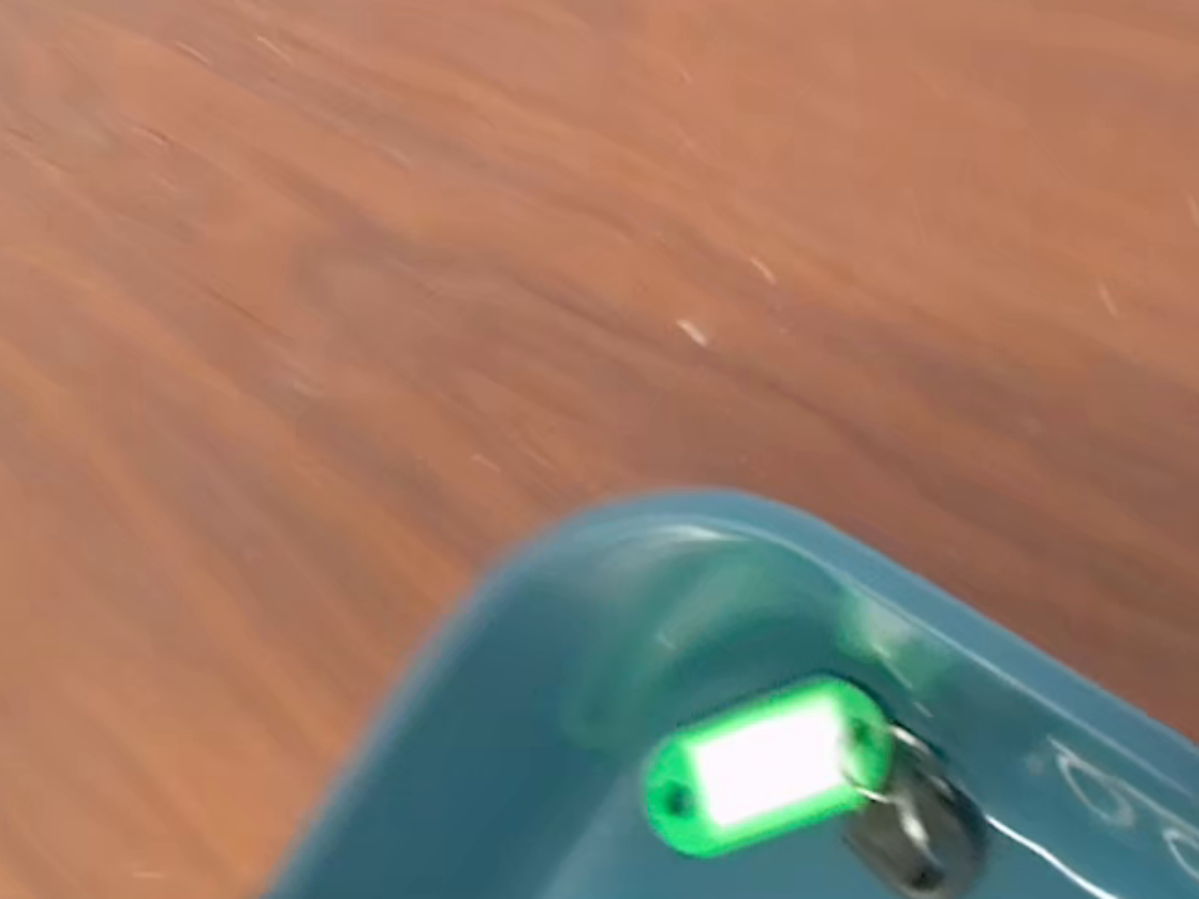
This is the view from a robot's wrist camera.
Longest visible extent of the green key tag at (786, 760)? I'd guess 4.9 centimeters.
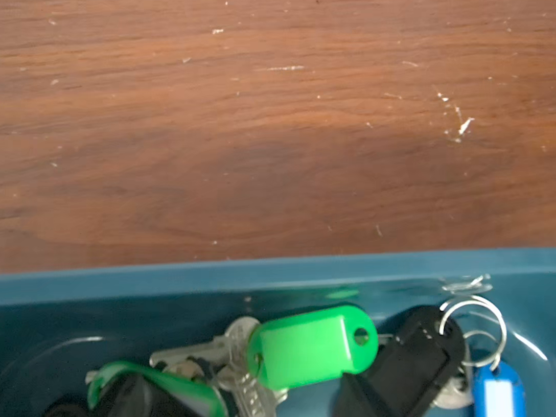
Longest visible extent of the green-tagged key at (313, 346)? I'd guess 4.9 centimeters.
